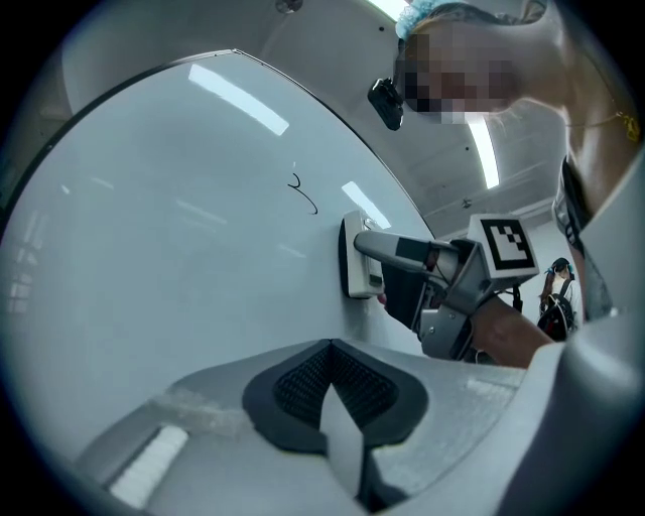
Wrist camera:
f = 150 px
What's the range from the camera to the squiggle at <301, 195>? Tell me briefly.

18.1cm.

Calculate the distance from the spot at <355, 362> to the eraser at <358, 256>. Answer in a sentence.

I get 11.9cm.

Range to the eraser at <358, 256>? Answer in a sentence.

It's about 17.4cm away.

The spot at <443, 208> is how far from the camera? Tell me briefly.

184.8cm from the camera.

Checking: how far is the spot at <301, 265> from my camera right now? Answer in a sentence.

I'd say 15.7cm.

Of the spot at <373, 341> and the spot at <355, 362>, which lies nearer to the camera? Tell me briefly.

The spot at <355, 362>, I think.

Depth-wise, the spot at <245, 128> or the spot at <230, 213>: which comes first? Answer in a sentence.

The spot at <230, 213> sits closer.

